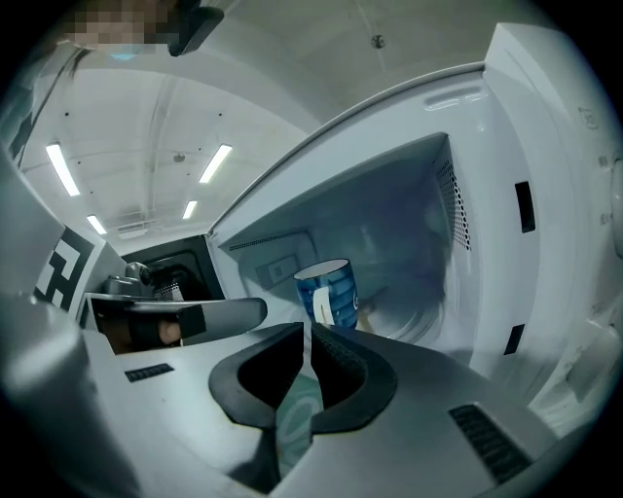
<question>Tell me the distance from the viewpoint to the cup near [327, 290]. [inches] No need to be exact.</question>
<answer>It's roughly 6in from the lens.</answer>
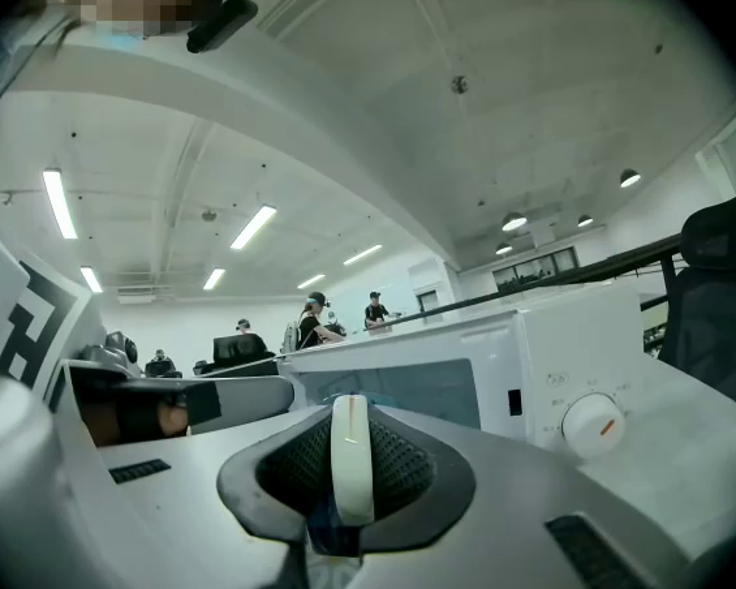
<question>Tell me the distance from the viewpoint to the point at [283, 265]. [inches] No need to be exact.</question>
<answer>It's roughly 212in from the lens.</answer>
